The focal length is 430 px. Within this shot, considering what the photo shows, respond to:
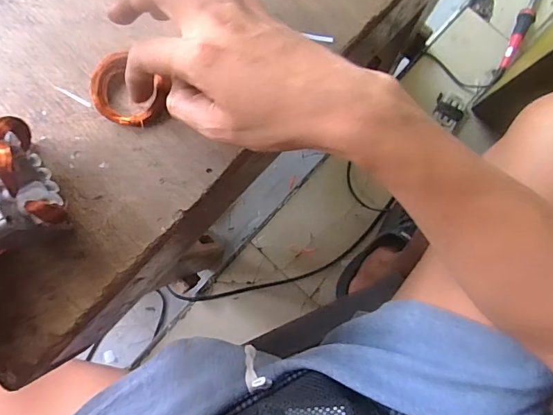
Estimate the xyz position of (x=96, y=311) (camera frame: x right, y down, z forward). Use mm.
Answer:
(-128, 74, 307)

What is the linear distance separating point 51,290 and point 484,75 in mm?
802

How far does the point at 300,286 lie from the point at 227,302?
138 millimetres

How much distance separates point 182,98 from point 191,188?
0.225ft

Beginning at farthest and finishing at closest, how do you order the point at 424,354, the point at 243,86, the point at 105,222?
the point at 424,354 > the point at 105,222 > the point at 243,86

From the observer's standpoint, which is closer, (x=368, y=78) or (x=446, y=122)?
(x=368, y=78)

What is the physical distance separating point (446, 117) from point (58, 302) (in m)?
0.708

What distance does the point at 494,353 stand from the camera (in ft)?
1.151

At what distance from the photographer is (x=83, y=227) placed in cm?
30.5

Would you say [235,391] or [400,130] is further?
[235,391]

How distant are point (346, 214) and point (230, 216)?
0.981 ft

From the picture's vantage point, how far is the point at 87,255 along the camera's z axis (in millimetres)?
304

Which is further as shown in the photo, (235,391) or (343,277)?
(343,277)

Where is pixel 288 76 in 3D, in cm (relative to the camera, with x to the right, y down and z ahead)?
(0.7, -7.1, 23.0)

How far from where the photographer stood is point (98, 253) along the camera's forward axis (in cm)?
30.4

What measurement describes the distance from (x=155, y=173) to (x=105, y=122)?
0.053 meters

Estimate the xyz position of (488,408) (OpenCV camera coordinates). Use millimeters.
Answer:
(177, 167, 360)

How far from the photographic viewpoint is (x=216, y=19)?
0.237 m

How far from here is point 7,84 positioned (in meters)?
0.313

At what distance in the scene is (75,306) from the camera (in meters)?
0.302

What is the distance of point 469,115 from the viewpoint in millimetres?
786

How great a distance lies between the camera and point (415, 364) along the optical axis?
0.375m

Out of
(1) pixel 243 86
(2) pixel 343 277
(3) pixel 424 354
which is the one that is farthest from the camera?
(2) pixel 343 277
